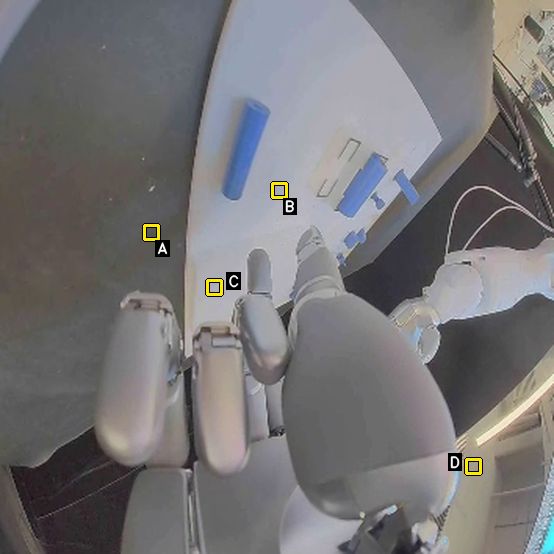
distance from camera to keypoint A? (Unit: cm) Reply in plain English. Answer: 13.5cm or so.
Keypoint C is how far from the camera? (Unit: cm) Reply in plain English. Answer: It's 23.5cm away.
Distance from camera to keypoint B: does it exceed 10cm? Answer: Yes.
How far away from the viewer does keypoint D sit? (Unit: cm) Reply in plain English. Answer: 108.2cm or so.
